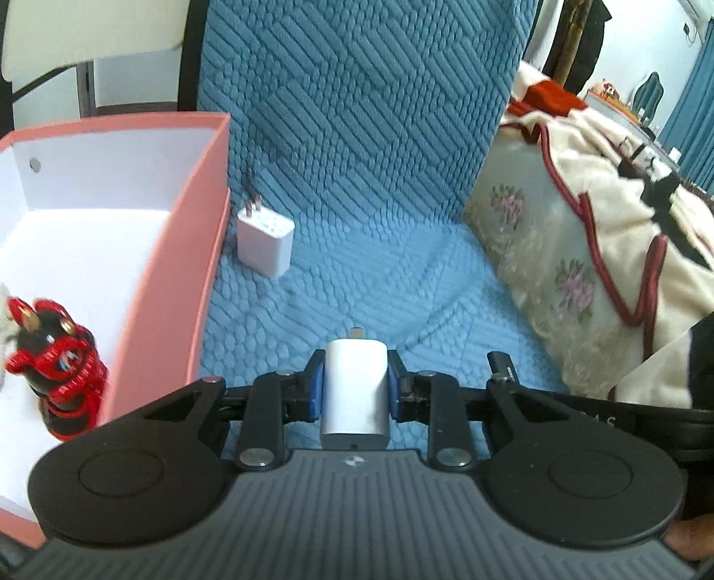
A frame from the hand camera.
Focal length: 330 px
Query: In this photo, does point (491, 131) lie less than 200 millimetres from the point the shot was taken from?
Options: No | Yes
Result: No
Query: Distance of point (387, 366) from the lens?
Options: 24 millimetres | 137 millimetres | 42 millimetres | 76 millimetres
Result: 137 millimetres
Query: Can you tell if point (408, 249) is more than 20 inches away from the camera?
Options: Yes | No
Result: No
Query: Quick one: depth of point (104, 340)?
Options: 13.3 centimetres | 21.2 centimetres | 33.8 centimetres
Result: 21.2 centimetres
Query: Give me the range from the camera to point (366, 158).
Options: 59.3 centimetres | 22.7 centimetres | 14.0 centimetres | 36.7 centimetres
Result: 36.7 centimetres
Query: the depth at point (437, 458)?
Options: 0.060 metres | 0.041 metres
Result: 0.060 metres
